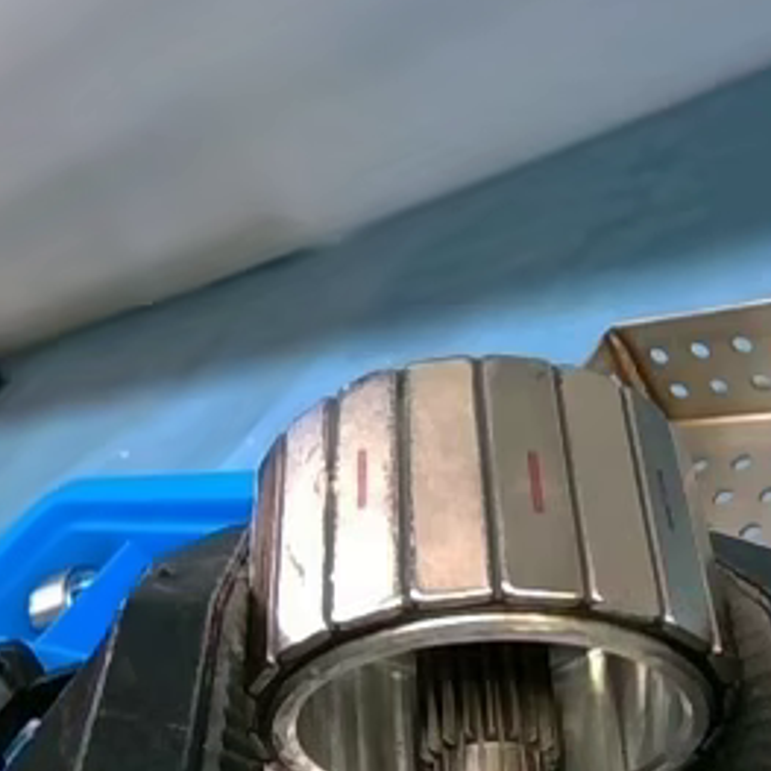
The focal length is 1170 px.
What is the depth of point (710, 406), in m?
0.353
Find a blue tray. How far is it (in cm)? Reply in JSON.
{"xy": [109, 526], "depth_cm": 46.6}
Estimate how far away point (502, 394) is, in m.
0.083
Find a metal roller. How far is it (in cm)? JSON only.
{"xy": [488, 593], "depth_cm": 7.1}
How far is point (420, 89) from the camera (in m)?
0.634
